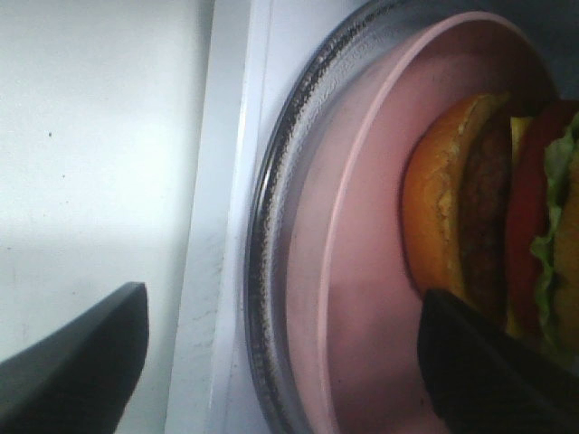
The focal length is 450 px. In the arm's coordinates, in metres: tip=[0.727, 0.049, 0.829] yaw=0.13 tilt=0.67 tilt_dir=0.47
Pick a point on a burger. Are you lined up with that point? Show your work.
Burger: at (491, 187)
Where the gripper would land, going straight down: (205, 272)
Offset right in the image: about 0.098 m
Offset up in the image: about 0.029 m
Image right, in the arm's axes = (cos(yaw), sin(yaw)) = (cos(0.13), sin(0.13)) = (0.992, 0.130)
Image up, in the arm's axes = (-sin(yaw), cos(yaw)) = (-0.130, 0.992)
Move = offset right * image right + offset up * image up = 0.098 * (0.992, 0.130) + 0.029 * (-0.130, 0.992) = (0.093, 0.042) m
New position = tip + move = (0.727, 0.049) + (0.093, 0.042) = (0.820, 0.091) m
Length of the move = sqrt(0.093^2 + 0.042^2) = 0.102 m
Lined up (within 0.02 m)? 0.102 >= 0.02, so no
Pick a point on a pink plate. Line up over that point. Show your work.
Pink plate: at (353, 300)
Where the gripper would land, going straight down: (205, 272)
Offset right in the image: about 0.060 m
Offset up in the image: about -0.020 m
Image right, in the arm's axes = (cos(yaw), sin(yaw)) = (cos(0.13), sin(0.13)) = (0.992, 0.130)
Image up, in the arm's axes = (-sin(yaw), cos(yaw)) = (-0.130, 0.992)
Move = offset right * image right + offset up * image up = 0.060 * (0.992, 0.130) + (-0.020) * (-0.130, 0.992) = (0.062, -0.012) m
New position = tip + move = (0.727, 0.049) + (0.062, -0.012) = (0.789, 0.037) m
Length of the move = sqrt(0.062^2 + (-0.012)^2) = 0.063 m
Lined up before the move (within 0.02 m)? 0.063 >= 0.02, so no
